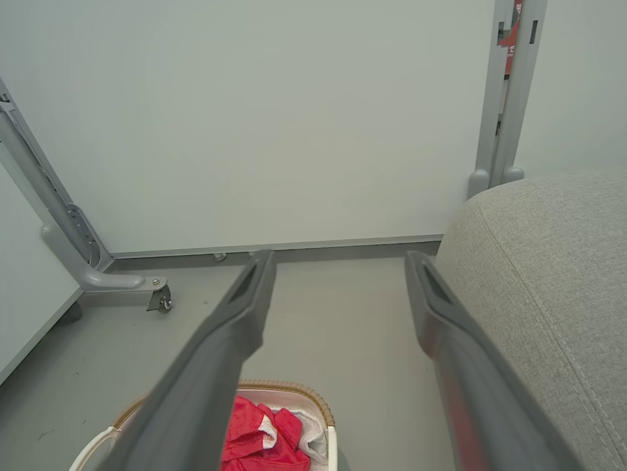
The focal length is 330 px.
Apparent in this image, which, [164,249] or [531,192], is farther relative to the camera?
[164,249]

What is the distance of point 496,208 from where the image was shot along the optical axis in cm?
38.9

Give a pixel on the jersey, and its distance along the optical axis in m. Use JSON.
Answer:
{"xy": [252, 436], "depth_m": 0.400}

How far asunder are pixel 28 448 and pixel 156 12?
0.863m

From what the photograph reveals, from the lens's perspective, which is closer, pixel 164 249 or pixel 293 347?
pixel 293 347

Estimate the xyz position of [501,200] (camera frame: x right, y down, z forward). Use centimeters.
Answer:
(23.3, -4.4, 39.7)

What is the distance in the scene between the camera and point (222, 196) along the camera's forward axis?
83.4 centimetres

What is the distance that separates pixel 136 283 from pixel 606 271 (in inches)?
36.34

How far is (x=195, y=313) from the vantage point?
85.2 cm

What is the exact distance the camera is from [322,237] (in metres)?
0.869

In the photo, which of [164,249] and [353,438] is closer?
[353,438]

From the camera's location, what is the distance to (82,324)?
885 mm

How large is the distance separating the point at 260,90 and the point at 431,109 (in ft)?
1.143

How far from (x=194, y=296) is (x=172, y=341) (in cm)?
15.6

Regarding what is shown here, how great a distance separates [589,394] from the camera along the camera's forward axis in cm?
19.3

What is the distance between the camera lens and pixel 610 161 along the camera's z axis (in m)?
0.672

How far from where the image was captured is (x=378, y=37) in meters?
0.610

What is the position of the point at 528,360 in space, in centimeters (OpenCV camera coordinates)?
(17.0, 9.9, 24.1)
